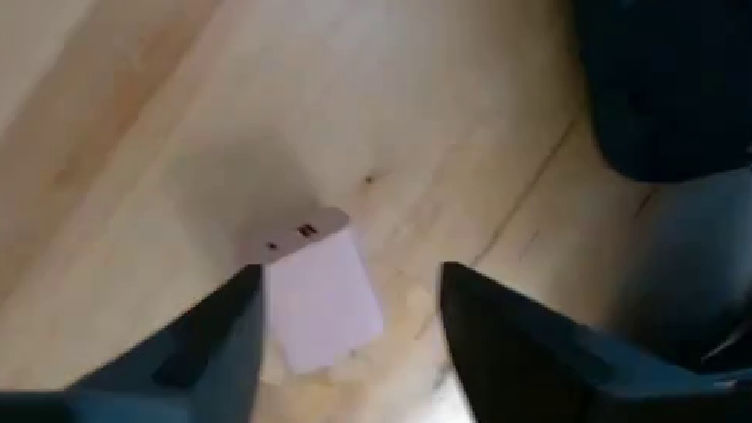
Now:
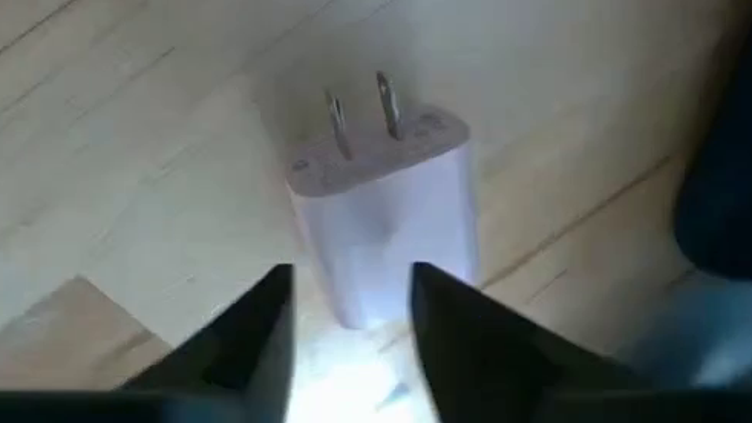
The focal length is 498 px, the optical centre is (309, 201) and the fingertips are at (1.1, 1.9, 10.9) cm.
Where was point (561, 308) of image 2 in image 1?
[549, 264]
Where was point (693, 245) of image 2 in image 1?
[632, 167]
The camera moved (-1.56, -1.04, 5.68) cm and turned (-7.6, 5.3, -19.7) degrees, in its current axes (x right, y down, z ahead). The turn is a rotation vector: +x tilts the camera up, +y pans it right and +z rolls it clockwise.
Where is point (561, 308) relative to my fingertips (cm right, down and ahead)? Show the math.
Match in image 1: (549, 264)
Lens distortion: small
Without the rotation = (549, 264) rotated by (7.6, -5.3, 19.7) degrees = (470, 263)
Shift in x = 470 - 561 = -91 px
Pixels from centre = 470 - 309 = 161 px
Depth = (focal length * move right - pixels from centre * move ahead) / shift = (498 * (-1.56) - 161 * 5.68) / (-91) = (-776.88 - 914.48) / (-91) = -1691.36 / (-91) = 18.6 cm
Right of the camera = (x - centre x) * depth / focal length = (561 - 309) * 18.6 / 498 = 9.4 cm
Down from the camera = (y - centre y) * depth / focal length = (308 - 201) * 18.6 / 498 = 4.0 cm
Offset = (right, down, depth) - fingertips = (9.4, 4.0, 18.6) - (1.1, 1.9, 10.9) = (8.3, 2.1, 7.7) cm
Between the fingers? no
